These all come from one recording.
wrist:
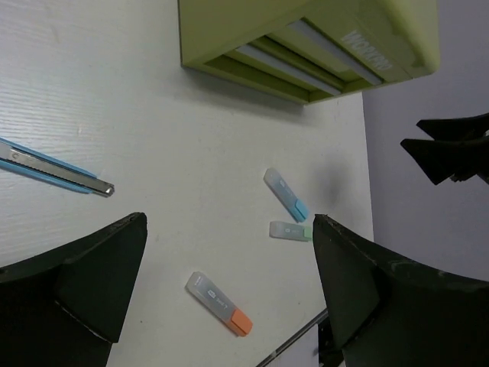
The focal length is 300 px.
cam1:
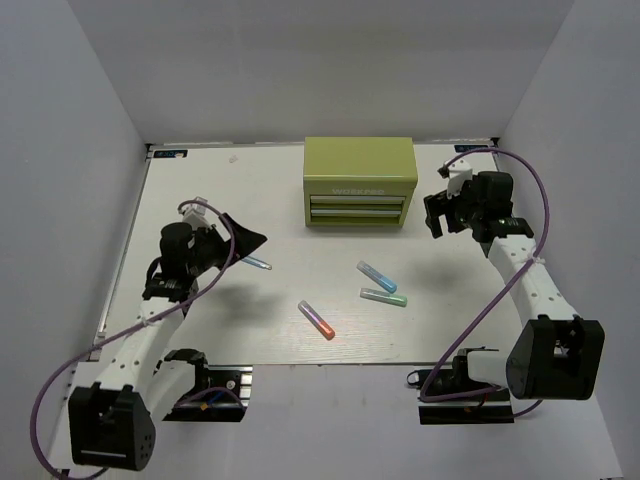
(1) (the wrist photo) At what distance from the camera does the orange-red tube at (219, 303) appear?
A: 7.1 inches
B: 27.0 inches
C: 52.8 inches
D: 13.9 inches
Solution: D: 13.9 inches
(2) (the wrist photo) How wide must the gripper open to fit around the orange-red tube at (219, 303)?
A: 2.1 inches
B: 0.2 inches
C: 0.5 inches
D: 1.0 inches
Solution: D: 1.0 inches
